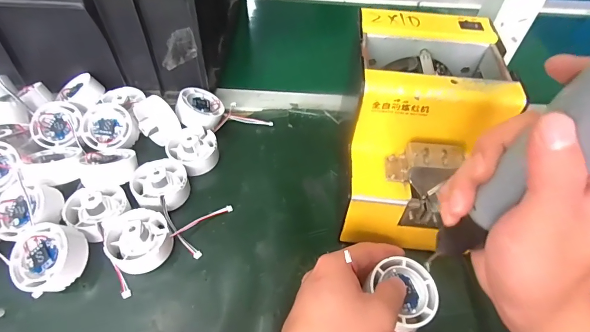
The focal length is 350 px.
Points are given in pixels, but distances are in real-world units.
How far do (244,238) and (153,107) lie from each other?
0.183 m

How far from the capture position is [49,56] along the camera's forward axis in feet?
1.570

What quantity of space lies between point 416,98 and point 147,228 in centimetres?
26.2

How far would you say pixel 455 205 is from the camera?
204 millimetres

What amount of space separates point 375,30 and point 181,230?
0.263m

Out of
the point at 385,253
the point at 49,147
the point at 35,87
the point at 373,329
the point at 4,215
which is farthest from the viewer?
the point at 35,87

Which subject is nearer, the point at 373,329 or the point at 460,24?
the point at 373,329

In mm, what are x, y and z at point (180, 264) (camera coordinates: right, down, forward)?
(-105, 91, 326)

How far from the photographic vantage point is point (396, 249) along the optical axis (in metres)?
0.301

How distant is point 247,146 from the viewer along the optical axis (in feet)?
1.382

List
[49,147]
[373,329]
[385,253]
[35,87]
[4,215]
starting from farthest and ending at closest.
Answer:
[35,87], [49,147], [4,215], [385,253], [373,329]

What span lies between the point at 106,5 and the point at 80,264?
0.903 feet

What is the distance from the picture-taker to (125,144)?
39.0 cm

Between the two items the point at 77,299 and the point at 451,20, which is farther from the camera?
the point at 451,20

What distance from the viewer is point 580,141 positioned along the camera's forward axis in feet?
0.488

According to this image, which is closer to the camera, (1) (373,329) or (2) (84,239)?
(1) (373,329)

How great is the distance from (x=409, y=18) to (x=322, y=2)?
0.404m

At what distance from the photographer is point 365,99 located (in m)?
0.274

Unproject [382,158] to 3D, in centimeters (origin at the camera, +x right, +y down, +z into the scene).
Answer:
(7.5, -0.7, 30.5)

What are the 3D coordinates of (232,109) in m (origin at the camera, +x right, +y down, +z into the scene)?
(-0.080, -0.072, 0.449)

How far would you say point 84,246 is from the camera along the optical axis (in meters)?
0.307

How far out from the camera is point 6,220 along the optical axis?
1.060ft

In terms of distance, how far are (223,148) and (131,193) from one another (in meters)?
0.113
